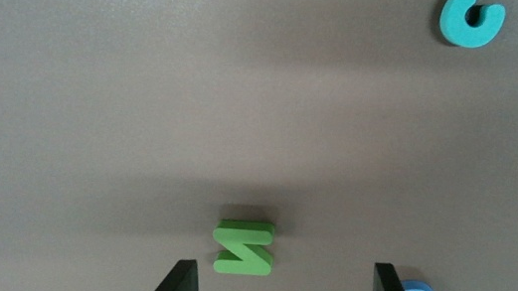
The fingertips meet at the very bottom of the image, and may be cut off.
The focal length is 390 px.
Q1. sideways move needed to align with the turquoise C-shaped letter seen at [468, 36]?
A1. Roughly 8.0 centimetres right for the turquoise C-shaped letter seen at [468, 36].

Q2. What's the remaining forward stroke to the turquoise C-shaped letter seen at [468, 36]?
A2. 1.3 centimetres in the pointing direction.

